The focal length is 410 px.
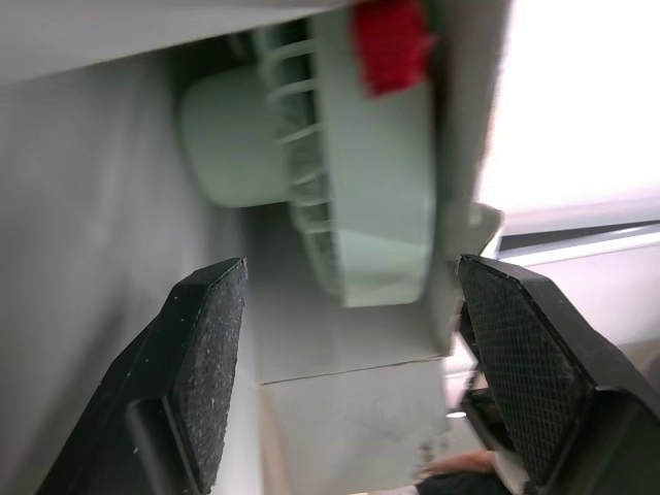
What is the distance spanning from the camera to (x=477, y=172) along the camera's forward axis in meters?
0.087

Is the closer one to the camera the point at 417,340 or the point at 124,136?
the point at 124,136

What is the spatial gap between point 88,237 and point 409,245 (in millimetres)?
71

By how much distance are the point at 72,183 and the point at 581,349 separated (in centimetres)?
9.3

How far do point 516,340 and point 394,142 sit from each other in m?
0.048

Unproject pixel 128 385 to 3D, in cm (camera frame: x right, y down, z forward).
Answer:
(-3.1, 2.1, 6.0)

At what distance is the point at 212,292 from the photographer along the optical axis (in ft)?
0.263

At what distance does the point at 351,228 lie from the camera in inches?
3.94

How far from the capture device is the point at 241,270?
0.349 feet

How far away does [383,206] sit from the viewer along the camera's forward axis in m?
0.096

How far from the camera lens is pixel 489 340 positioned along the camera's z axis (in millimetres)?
88

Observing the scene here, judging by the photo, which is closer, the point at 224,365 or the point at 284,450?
the point at 224,365

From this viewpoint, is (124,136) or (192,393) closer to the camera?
(192,393)

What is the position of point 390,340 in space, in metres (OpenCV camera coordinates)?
(0.026, 0.041, 0.174)

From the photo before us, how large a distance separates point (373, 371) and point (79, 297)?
0.131 metres

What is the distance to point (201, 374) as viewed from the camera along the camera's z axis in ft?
0.226

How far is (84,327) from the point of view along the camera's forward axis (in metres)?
0.070

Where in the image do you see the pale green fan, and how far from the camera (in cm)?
(361,155), 9.1 cm
